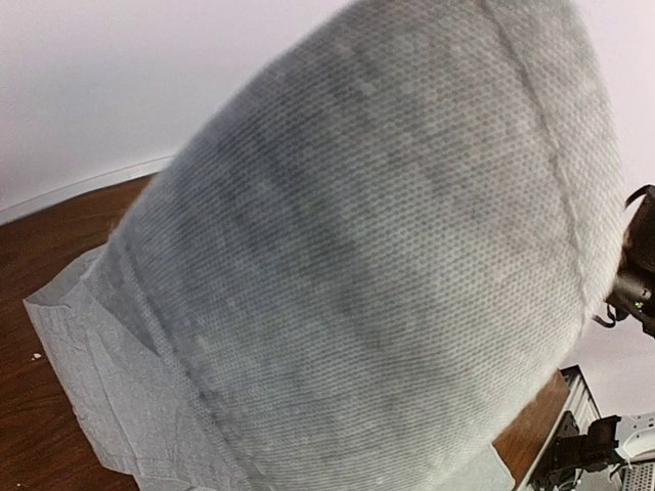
Q: What's the depth of the surface at x=136, y=53 in this frame? Report lengths in cm. Leave out the unit.
A: 28.1
Q: Which one is more distant from the lens: the surface at x=39, y=311 or the surface at x=198, y=47?
A: surface at x=198, y=47
Q: How far away does the surface at x=80, y=56 sit from the point where this was shot? Report lengths in cm. Leave out the unit.
A: 23.7
Q: The surface at x=517, y=466 and the surface at x=207, y=74: which one is nearer to the camera?
A: surface at x=207, y=74
